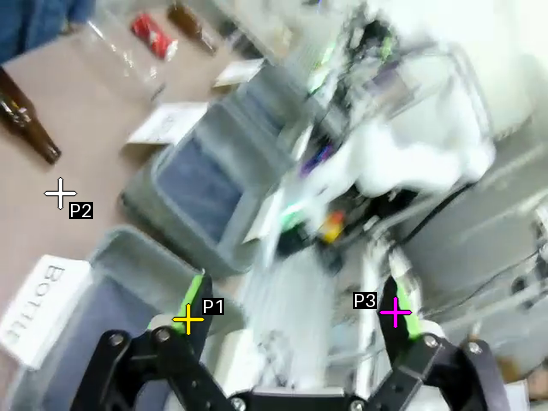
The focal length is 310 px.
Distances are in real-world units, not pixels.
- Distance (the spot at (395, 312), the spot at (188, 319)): 84mm
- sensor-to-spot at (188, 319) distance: 111mm
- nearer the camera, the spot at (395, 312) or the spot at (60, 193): The spot at (395, 312)
